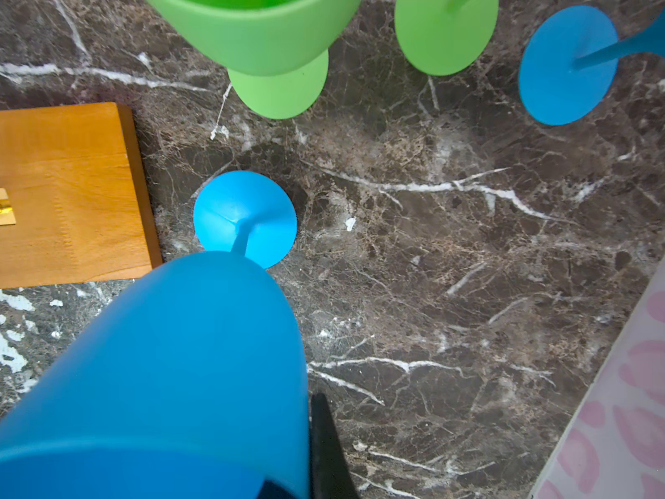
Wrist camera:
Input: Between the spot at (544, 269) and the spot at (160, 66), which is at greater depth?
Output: The spot at (544, 269).
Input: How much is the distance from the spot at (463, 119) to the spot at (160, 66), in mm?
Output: 233 millimeters.
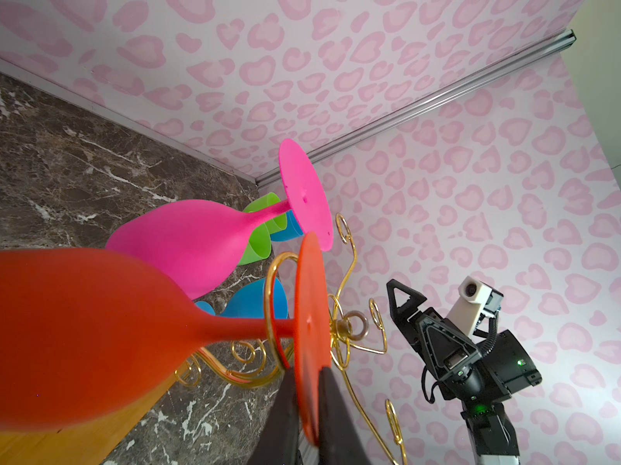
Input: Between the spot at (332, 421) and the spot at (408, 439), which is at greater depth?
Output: The spot at (408, 439).
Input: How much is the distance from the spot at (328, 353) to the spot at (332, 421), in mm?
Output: 61 millimeters.
